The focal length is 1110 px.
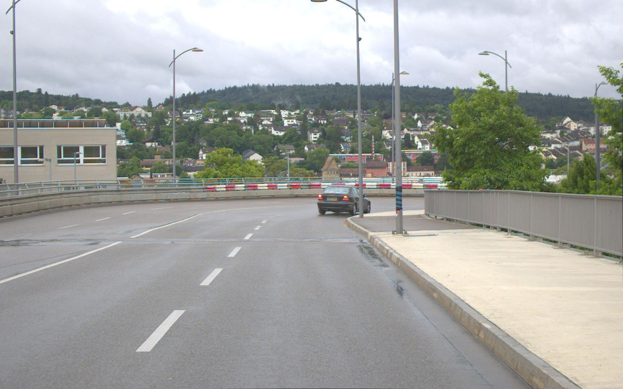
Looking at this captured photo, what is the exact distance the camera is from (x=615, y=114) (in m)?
30.2

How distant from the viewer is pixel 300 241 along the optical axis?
2623 cm

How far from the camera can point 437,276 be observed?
15.3 metres

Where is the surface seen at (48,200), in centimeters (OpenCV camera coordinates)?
(-1044, 40, 4444)

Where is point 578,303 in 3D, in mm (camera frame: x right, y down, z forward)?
(2820, 1178, 11674)

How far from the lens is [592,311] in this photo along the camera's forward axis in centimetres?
1107

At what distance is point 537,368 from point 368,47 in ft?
117

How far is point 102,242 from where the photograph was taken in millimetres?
25787

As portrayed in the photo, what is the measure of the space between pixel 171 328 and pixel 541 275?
5895 millimetres

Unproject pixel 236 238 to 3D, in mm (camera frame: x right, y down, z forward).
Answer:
(-1796, 1161, 27255)

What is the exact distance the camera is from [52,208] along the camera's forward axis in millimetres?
44363

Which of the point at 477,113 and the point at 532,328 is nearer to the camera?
the point at 532,328

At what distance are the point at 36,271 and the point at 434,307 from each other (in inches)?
297

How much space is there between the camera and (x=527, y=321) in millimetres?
10430

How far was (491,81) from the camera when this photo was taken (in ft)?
127

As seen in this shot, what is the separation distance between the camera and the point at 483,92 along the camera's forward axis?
38661 mm

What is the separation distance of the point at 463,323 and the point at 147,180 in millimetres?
47853

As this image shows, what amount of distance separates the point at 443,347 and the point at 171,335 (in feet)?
8.41

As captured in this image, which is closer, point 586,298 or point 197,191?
point 586,298

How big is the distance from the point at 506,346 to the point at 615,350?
3.16 feet

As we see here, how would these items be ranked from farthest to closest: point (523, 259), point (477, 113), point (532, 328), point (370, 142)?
point (370, 142) → point (477, 113) → point (523, 259) → point (532, 328)

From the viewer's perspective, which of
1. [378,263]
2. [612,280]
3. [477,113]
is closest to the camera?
[612,280]

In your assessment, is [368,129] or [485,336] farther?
[368,129]
